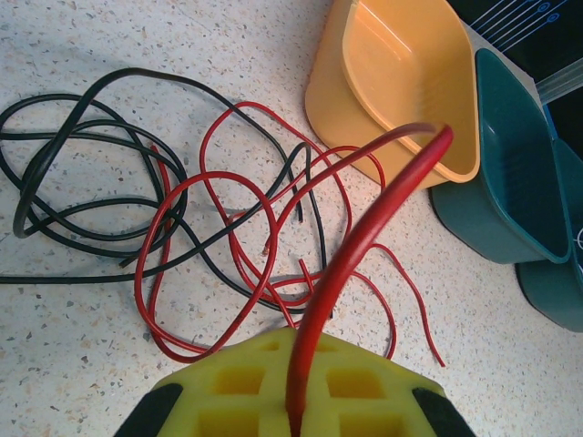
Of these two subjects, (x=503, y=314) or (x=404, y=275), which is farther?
(x=503, y=314)

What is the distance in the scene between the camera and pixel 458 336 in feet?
1.059

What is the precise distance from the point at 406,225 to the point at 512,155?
10.24 inches

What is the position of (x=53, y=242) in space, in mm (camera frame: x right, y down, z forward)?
(-114, 12, 168)

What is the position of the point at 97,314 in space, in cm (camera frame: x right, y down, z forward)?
(-9.3, 4.6, 16.9)

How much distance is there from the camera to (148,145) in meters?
0.209

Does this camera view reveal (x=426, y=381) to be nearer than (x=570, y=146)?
Yes

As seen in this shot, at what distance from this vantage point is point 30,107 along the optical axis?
18.0 cm

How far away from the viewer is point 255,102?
0.269m

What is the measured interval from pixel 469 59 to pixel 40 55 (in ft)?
1.267

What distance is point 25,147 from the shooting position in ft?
0.568

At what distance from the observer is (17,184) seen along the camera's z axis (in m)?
0.164

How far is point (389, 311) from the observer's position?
279mm

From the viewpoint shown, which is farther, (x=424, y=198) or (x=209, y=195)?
(x=424, y=198)

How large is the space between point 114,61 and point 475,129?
29.8 cm

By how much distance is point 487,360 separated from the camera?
33.7 cm

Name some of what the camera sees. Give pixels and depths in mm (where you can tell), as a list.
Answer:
- red cable (160, 274)
- black cable (49, 147)
- orange bin (401, 82): 402 mm
- table (82, 364): 159 mm

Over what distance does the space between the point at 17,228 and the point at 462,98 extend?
379mm
